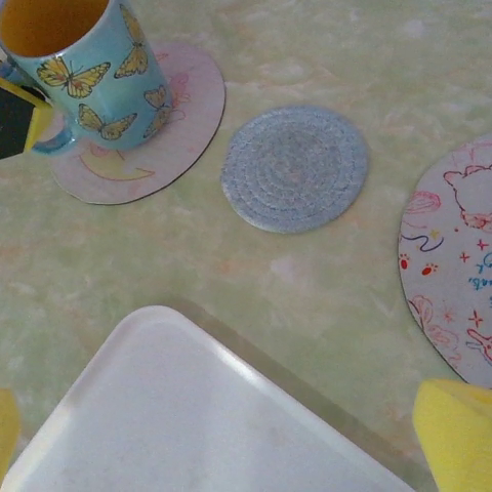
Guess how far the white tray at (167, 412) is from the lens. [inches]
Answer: 10.1
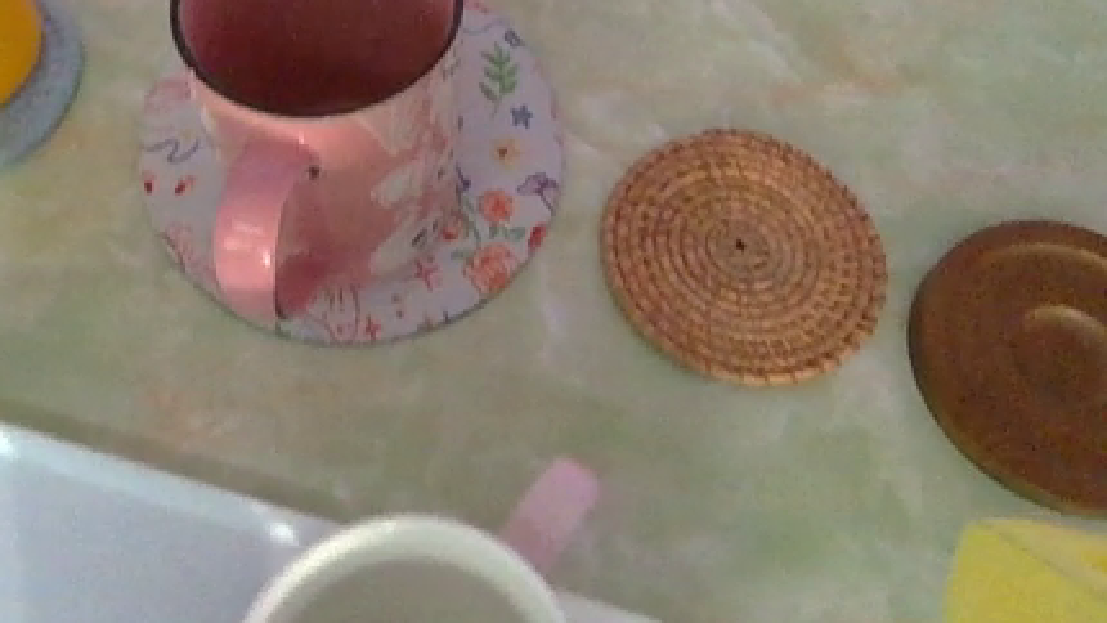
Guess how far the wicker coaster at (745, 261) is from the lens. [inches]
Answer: 15.0
